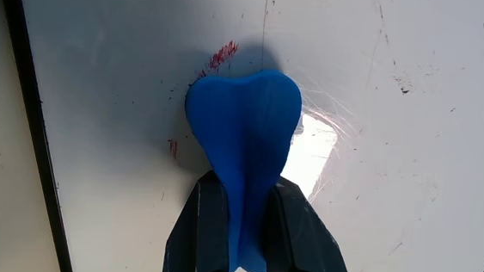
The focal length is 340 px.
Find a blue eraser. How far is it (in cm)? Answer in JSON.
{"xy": [243, 118], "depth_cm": 10.2}
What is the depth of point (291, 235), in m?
0.088
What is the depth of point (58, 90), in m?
0.112
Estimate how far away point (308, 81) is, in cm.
11.9
